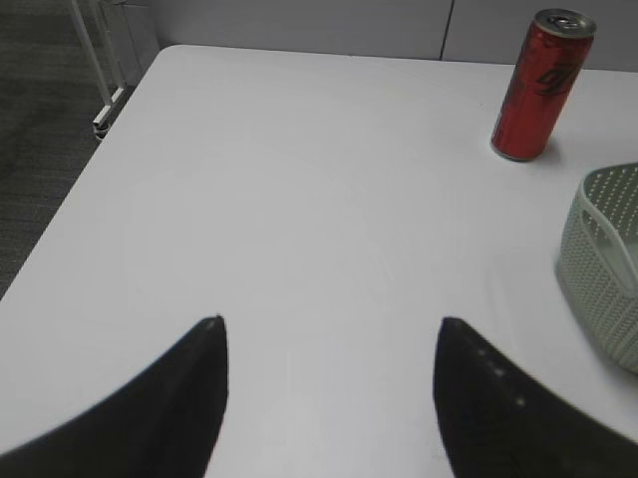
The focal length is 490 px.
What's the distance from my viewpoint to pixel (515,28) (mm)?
630
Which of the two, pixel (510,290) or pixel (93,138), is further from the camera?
pixel (93,138)
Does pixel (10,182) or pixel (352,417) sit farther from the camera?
pixel (10,182)
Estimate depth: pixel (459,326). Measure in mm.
113
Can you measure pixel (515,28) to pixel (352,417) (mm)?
530
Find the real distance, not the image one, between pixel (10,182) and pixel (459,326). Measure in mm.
1699
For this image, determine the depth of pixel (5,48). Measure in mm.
2029
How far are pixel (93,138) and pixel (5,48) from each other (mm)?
800
